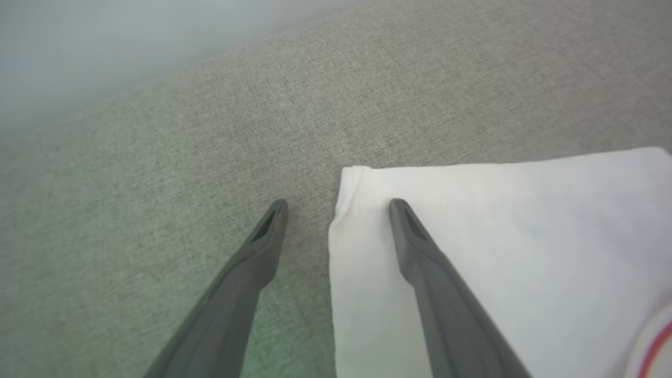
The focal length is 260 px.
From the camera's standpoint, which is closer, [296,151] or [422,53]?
[296,151]

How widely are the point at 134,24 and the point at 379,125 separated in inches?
9.34

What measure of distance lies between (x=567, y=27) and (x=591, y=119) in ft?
0.26

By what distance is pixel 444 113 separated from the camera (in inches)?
4.98

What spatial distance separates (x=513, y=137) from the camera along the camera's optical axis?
0.12m

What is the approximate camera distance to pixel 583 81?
14.0 cm

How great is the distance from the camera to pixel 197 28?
225mm

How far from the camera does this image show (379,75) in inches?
5.38

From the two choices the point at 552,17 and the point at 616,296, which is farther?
the point at 552,17

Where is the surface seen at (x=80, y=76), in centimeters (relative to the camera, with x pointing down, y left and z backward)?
(-11.2, 23.2, -21.8)

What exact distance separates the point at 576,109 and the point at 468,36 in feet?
0.24

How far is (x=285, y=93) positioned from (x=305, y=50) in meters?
0.03

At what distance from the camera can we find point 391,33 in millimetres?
148

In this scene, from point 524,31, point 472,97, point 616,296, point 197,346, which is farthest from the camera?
point 524,31

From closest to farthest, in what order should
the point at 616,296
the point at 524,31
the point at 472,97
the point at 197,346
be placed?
the point at 197,346
the point at 616,296
the point at 472,97
the point at 524,31

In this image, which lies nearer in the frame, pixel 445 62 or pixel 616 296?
pixel 616 296

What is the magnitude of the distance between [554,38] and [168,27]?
29.7cm

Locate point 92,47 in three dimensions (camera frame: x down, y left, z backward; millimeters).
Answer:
(-130, 208, -205)

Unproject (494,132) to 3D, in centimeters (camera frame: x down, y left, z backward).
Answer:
(-3.3, -7.7, -12.2)

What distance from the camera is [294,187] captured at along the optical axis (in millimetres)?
116

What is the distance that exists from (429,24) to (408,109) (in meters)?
0.07

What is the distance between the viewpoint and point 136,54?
0.740 ft

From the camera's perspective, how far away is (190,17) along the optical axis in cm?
21.8
